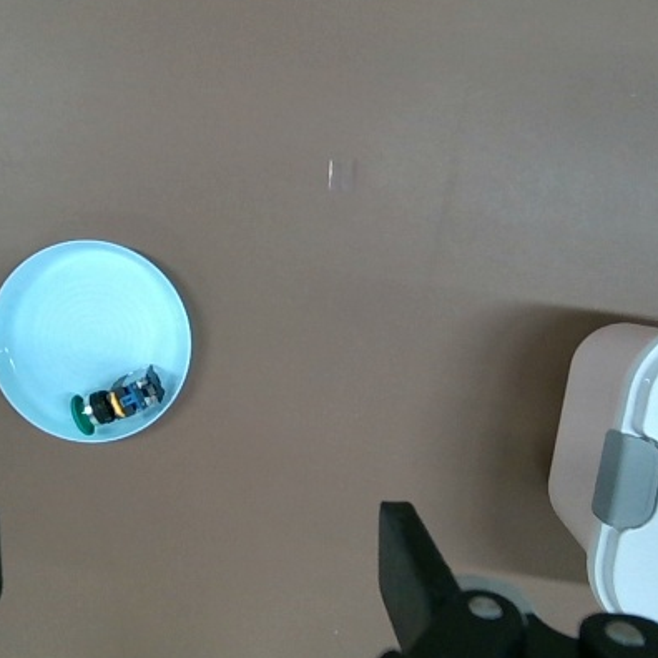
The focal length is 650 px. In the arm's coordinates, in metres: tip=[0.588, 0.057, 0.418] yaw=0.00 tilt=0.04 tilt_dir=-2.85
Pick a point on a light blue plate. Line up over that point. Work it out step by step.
Light blue plate: pixel (72, 326)
Going straight down, the gripper lands at: (240, 296)
Offset right in the picture ≈ -0.155 m
Offset up in the picture ≈ -0.024 m
Picture right, in the arm's axes = (cos(yaw), sin(yaw)) = (cos(0.00), sin(0.00)) = (1.000, 0.000)
Picture up, in the arm's axes = (-sin(yaw), cos(yaw)) = (0.000, 1.000)
Move = offset right × picture right + offset up × picture up = -0.155 × (1.000, 0.000) + (-0.024) × (0.000, 1.000) = (-0.155, -0.024) m
New position = tip + move = (0.588, 0.057) + (-0.155, -0.024) = (0.433, 0.033) m
Length of the move = √((-0.155)² + (-0.024)²) = 0.157 m
Lined up before moving (within 0.02 m)? 0.157 ≥ 0.02, so no
